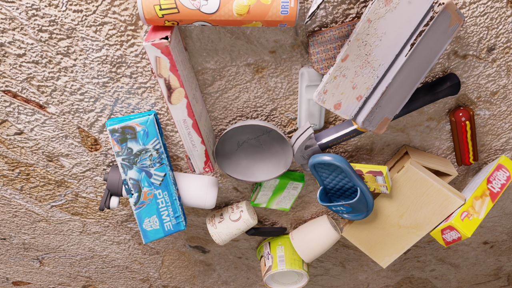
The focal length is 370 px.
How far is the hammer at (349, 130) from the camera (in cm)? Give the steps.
Opposite edges: (293, 156), (455, 73)
Real size across the line of sight ~ 33.0 cm
Apparent size = sqrt((455 - 293)**2 + (156 - 73)**2) = 182 px
Distance from the camera = focal length * real size / apparent size = 370 * 33.0 / 182 = 67.1 cm
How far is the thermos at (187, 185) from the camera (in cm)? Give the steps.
Opposite edges: (104, 190), (218, 188)
Real size across the line of sight ~ 23.6 cm
Apparent size = sqrt((218 - 104)**2 + (190 - 188)**2) = 114 px
Distance from the camera = focal length * real size / apparent size = 370 * 23.6 / 114 = 76.6 cm
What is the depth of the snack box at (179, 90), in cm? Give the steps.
Opposite edges: (156, 25), (210, 172)
Real size across the line of sight ~ 26.3 cm
Apparent size = sqrt((210 - 156)**2 + (172 - 25)**2) = 157 px
Distance from the camera = focal length * real size / apparent size = 370 * 26.3 / 157 = 62.0 cm
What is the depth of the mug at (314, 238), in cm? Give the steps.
Opposite edges: (295, 250), (335, 223)
Real size across the line of sight ~ 12.0 cm
Apparent size = sqrt((335 - 295)**2 + (250 - 223)**2) = 48 px
Distance from the camera = focal length * real size / apparent size = 370 * 12.0 / 48 = 92.5 cm
